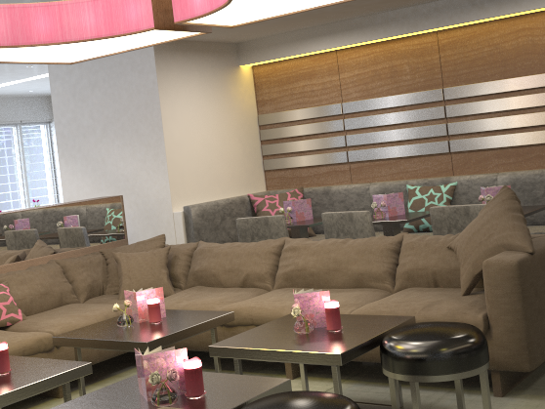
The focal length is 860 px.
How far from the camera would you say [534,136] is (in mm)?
6359

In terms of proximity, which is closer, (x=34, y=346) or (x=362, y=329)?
(x=362, y=329)

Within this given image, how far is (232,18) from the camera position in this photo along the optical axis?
4.33m

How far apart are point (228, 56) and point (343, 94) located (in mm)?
1065

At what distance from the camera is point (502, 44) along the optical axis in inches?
253

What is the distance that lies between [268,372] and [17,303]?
1530 millimetres

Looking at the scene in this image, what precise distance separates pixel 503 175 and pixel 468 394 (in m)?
2.67

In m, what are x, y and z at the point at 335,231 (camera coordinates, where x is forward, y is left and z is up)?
(5.72, -0.41, -0.18)

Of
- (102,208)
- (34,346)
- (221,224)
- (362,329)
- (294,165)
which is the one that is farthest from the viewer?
(294,165)

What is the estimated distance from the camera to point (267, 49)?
7.38 meters

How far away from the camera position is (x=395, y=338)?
3.46 meters

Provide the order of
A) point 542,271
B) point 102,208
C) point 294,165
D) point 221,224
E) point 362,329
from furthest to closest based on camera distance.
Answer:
point 294,165 > point 221,224 > point 102,208 > point 542,271 > point 362,329

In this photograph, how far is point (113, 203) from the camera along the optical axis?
6.23 metres

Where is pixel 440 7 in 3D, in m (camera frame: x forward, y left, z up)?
(6.46, -1.25, 1.48)

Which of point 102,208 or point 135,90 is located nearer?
point 102,208

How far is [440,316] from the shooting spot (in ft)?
13.3

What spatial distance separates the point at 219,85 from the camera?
288 inches

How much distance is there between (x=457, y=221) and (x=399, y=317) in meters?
1.46

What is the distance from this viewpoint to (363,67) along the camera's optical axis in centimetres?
709

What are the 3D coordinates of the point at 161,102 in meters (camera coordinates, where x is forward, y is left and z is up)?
(6.71, 0.87, 0.80)

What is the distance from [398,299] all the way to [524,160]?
2.53 meters

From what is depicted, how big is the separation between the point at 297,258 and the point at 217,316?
0.84 metres
